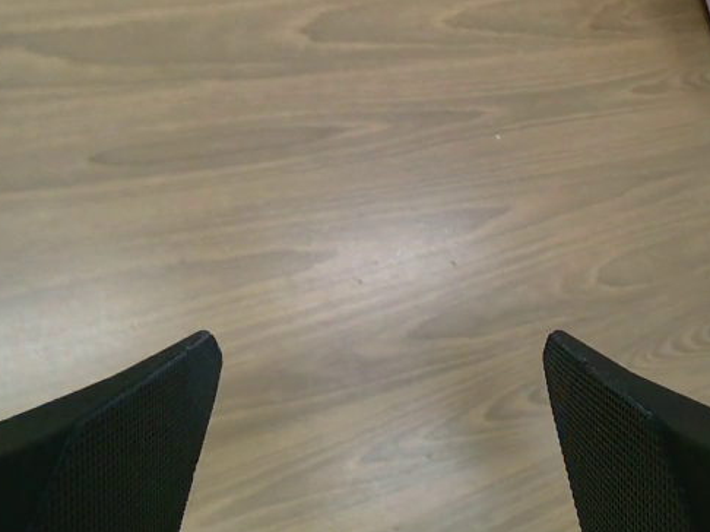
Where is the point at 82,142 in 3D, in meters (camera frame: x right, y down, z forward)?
(-0.155, -0.070, 0.340)

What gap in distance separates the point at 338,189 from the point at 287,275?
0.07 meters

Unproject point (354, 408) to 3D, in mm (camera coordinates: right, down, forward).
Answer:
(0, 89, 357)

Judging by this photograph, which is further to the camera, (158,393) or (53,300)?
(53,300)

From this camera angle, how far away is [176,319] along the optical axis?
0.34 meters

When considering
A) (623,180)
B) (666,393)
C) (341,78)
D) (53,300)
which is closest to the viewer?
(666,393)

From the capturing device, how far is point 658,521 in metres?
0.08

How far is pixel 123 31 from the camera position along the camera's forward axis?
14.00 inches

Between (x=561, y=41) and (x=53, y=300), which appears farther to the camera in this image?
(x=561, y=41)

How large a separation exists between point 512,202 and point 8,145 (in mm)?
316

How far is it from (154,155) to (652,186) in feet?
1.23

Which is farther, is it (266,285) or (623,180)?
(623,180)

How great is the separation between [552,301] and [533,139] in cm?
12.3

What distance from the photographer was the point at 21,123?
0.33m

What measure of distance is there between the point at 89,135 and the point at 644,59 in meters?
0.43

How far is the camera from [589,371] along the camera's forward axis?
0.11m

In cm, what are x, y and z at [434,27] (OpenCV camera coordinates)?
(5.8, -17.4, 41.5)

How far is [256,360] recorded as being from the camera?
13.61 inches

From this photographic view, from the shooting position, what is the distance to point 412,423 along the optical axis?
365mm

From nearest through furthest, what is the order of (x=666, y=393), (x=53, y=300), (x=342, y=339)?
(x=666, y=393) → (x=53, y=300) → (x=342, y=339)

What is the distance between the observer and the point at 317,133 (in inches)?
14.90

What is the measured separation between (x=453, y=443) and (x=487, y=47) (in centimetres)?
28.9

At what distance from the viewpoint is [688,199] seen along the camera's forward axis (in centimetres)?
45.8
